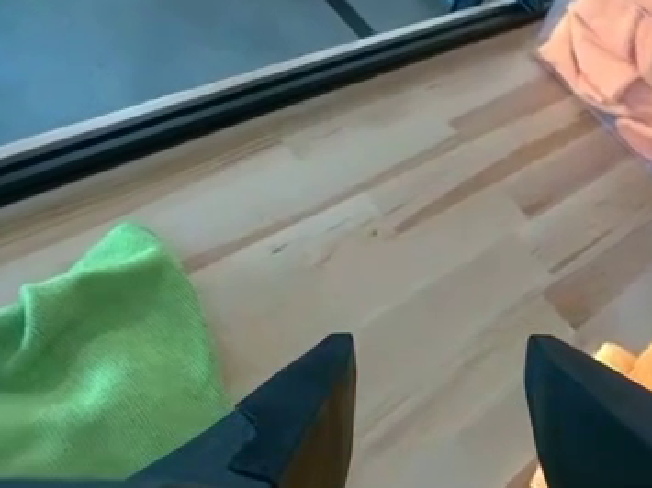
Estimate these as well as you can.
Prompt: Which way, up or down in the wrist camera picture, should the jaws move so they point straight at the green towel at (65, 386)?
Response: down

Prompt: What's the lateral misalignment of the green towel at (65, 386) relative to the jaws? Round it.
Response: left 18 centimeters

Prompt: How much further along its pointing direction must the tool tip go to reach the level of the green towel at (65, 386)? Round it.
Response: 17 centimeters

